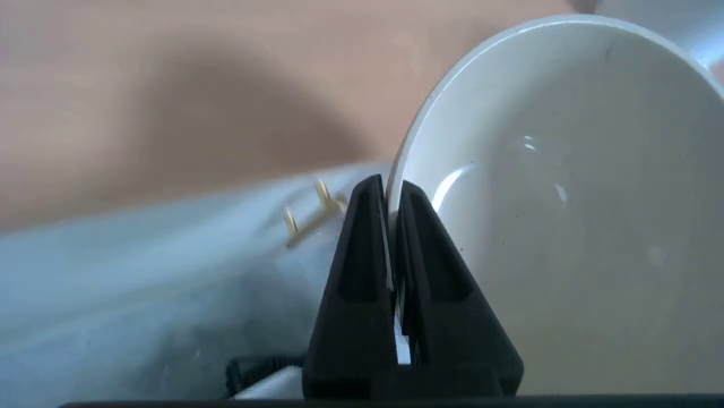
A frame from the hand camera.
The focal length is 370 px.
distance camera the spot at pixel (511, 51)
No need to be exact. I'd estimate 127 mm.
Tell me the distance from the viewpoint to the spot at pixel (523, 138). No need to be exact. The camera is 166 mm from the spot at pixel (523, 138).
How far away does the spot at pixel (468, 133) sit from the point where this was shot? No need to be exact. Roughly 153 mm from the viewpoint.
